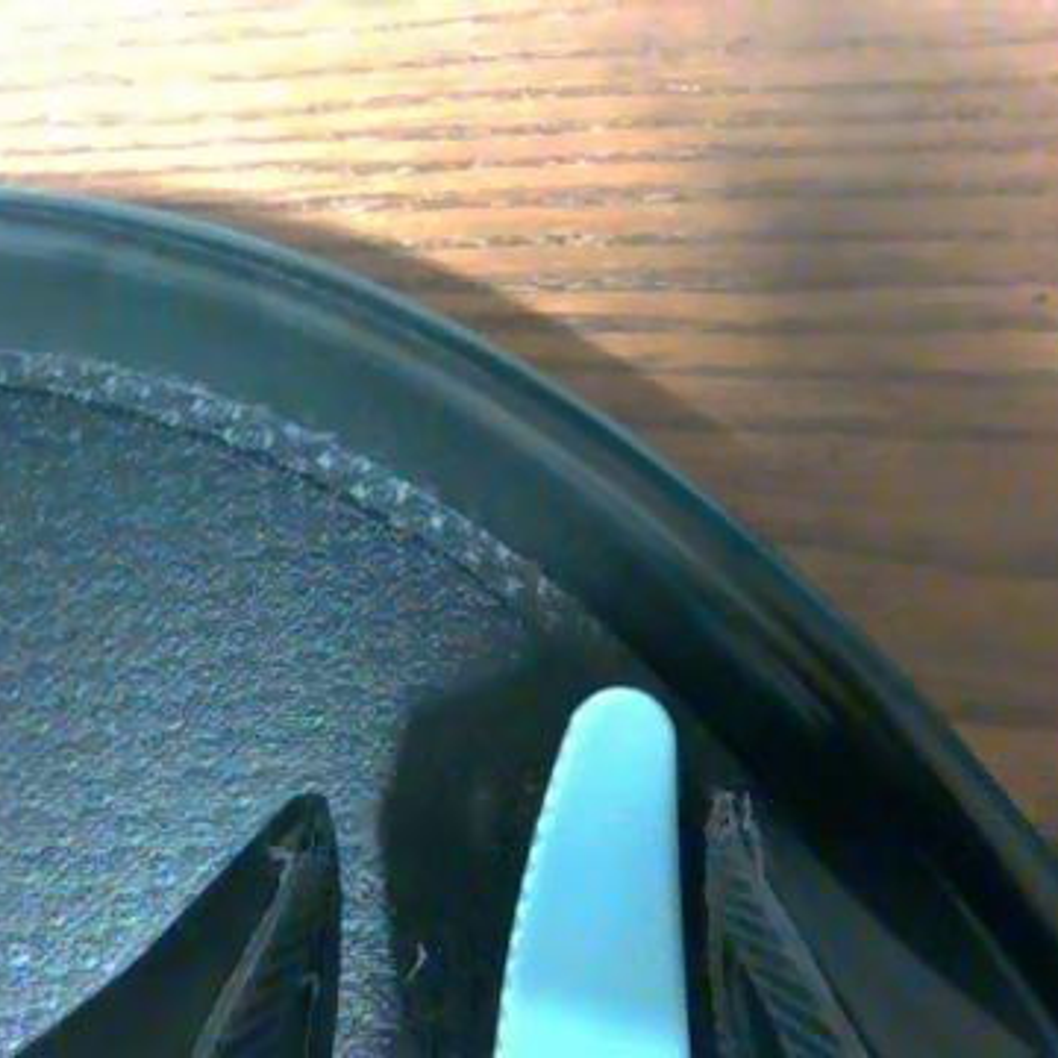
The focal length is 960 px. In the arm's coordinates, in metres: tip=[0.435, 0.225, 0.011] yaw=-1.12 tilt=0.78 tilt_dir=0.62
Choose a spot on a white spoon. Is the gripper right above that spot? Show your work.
White spoon: pixel (598, 880)
Spot straight below the gripper: (527, 874)
Gap right in the picture ≈ 0.008 m
Gap up in the picture ≈ 0.000 m
Picture right, in the arm's axes = (cos(yaw), sin(yaw)) = (cos(-1.12), sin(-1.12)) = (0.436, -0.900)
Picture up, in the arm's axes = (-sin(yaw), cos(yaw)) = (0.900, 0.436)
Move = gap right × picture right + gap up × picture up = 0.008 × (0.436, -0.900) + 0.000 × (0.900, 0.436) = (0.003, -0.007) m
Goal = tip + move = (0.435, 0.225) + (0.003, -0.007) = (0.438, 0.218) m
Distance to move = √(0.003² + (-0.007)²) = 0.008 m
Lined up (within 0.02 m)? 0.008 < 0.02, so yes
